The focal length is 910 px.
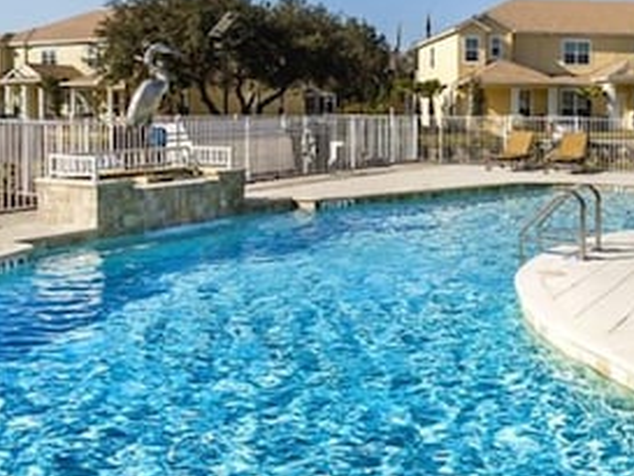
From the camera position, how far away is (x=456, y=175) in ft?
66.4

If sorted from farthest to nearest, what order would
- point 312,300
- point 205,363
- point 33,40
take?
point 33,40 → point 312,300 → point 205,363

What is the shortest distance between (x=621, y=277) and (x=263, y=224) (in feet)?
22.8

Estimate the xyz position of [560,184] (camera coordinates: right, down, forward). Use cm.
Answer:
(496, -109, 1808)

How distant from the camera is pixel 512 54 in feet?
134

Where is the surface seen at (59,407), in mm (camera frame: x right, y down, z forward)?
(-1579, 1042, 5850)

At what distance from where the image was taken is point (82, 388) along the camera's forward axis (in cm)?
621

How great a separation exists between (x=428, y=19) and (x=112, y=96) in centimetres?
2923

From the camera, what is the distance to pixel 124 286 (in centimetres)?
946

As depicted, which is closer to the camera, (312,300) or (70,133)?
(312,300)

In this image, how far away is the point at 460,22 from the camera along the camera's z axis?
4000 centimetres

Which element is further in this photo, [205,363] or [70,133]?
[70,133]

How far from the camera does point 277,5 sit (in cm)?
3602

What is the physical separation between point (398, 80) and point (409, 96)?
4.71 meters

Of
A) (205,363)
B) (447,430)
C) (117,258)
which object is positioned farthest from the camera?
(117,258)

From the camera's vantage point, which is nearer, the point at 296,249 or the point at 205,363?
the point at 205,363

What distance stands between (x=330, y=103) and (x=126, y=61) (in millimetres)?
12812

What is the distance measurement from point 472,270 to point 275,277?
2159 millimetres

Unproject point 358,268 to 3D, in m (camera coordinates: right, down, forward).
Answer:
(0.48, 0.34, 10.29)

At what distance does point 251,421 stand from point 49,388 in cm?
154

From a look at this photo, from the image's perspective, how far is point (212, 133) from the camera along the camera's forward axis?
17452 millimetres

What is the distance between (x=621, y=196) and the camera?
17.2m

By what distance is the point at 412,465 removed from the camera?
15.7 feet
